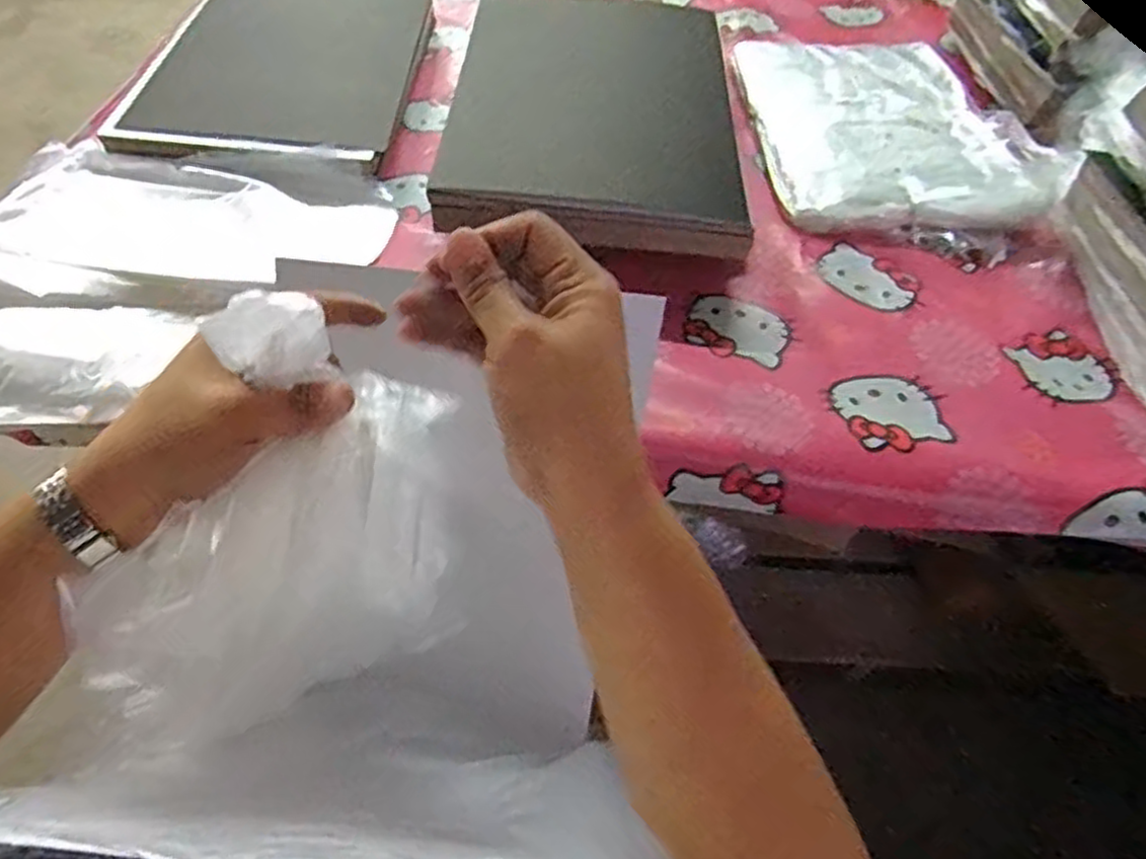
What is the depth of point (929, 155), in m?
0.699
